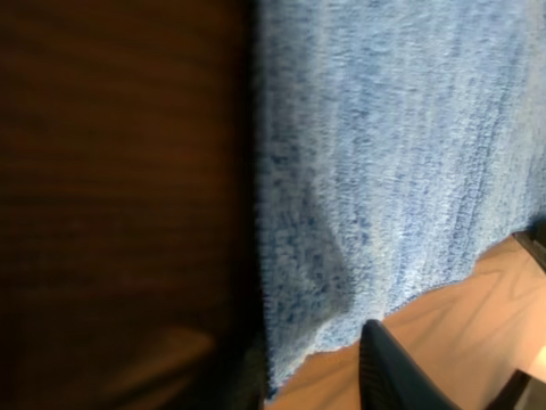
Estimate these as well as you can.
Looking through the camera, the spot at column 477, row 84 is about 5 inches away.
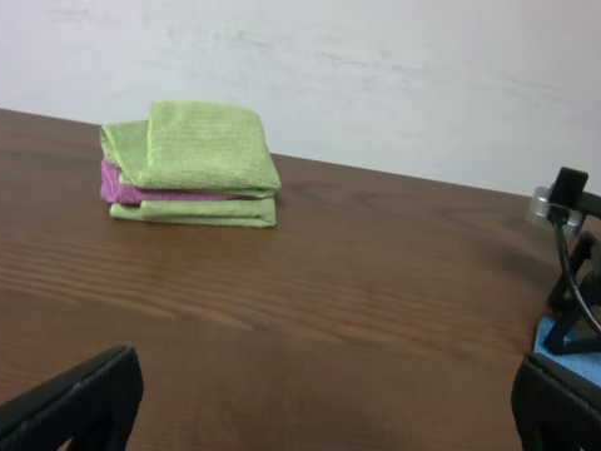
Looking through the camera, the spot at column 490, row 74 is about 22 inches away.
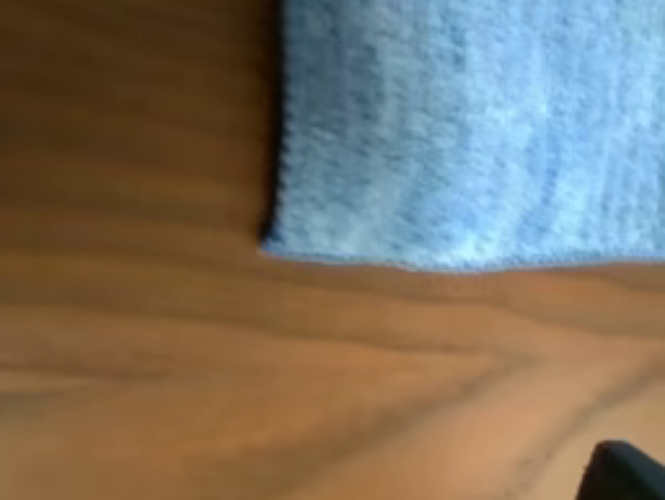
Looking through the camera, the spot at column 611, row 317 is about 9 inches away.
